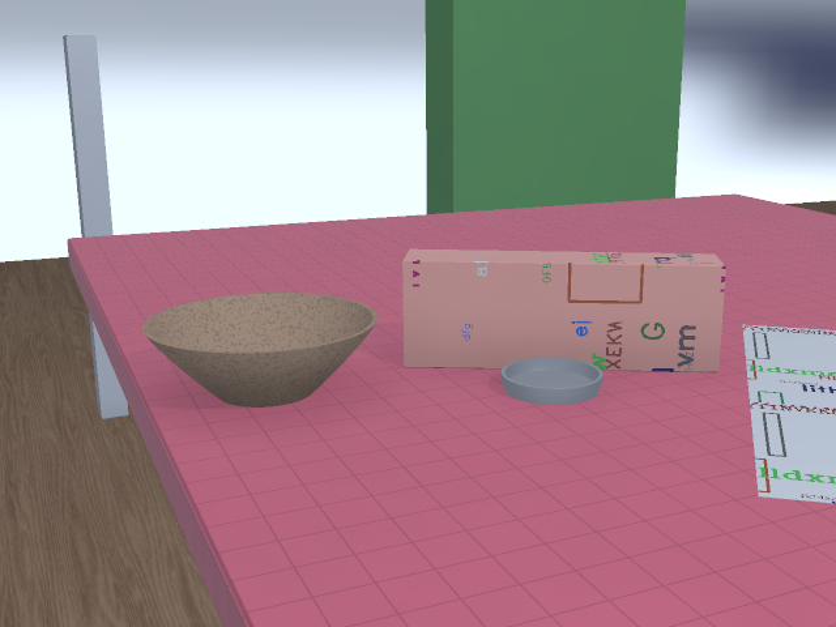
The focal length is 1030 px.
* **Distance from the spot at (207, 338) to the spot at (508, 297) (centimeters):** 18.1
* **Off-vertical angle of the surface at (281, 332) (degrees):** 42
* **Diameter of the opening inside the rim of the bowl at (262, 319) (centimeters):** 12.3
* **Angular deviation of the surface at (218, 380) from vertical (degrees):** 42
